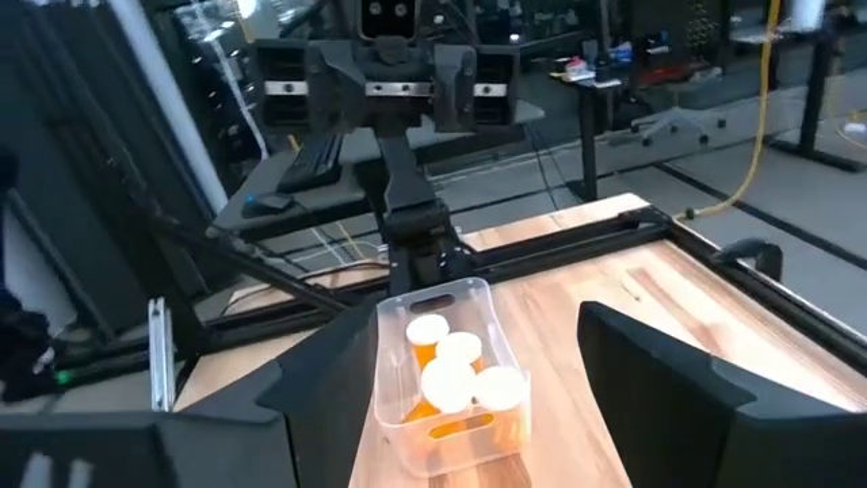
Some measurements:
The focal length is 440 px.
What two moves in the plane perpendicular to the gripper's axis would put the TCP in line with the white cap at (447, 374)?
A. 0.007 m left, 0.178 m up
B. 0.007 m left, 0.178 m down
B.
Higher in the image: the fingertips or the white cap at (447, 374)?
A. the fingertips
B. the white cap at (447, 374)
A.
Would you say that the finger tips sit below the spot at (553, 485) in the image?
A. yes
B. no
B.
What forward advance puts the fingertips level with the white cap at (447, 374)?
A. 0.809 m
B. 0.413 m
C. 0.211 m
C.
